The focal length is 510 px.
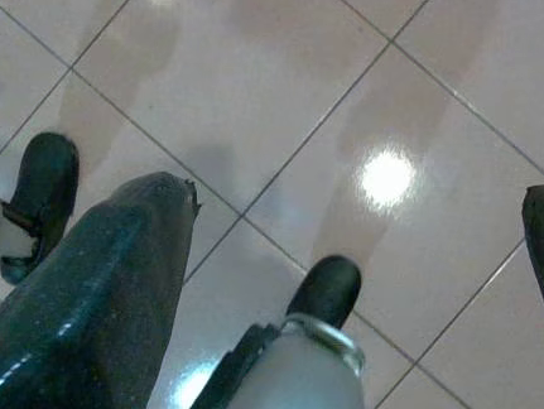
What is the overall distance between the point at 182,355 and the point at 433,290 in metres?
0.327

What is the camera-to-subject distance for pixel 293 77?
0.637 m

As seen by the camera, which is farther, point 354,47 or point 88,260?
point 354,47

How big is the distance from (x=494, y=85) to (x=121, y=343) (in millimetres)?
642

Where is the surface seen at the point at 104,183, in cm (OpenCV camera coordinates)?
(-21.2, -2.7, 67.2)

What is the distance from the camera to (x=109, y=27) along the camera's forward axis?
65.2cm

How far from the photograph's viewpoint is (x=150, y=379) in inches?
3.28

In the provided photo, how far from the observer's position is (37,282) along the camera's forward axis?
0.066m

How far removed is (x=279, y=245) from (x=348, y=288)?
0.332 feet

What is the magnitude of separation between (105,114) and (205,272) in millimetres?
236

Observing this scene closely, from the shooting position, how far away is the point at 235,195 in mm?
655

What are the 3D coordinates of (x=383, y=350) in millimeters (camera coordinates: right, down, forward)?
(139, 181, 641)

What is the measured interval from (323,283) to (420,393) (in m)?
0.187

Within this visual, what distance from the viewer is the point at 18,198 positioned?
646 mm

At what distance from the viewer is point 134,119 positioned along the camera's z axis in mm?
662

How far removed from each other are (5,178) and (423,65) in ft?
1.804

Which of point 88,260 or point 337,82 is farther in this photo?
point 337,82

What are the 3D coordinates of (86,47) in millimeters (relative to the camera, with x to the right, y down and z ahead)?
(-232, -198, 657)

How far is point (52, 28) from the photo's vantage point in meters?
0.658

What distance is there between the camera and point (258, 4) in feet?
2.082

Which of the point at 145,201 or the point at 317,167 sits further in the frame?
the point at 317,167
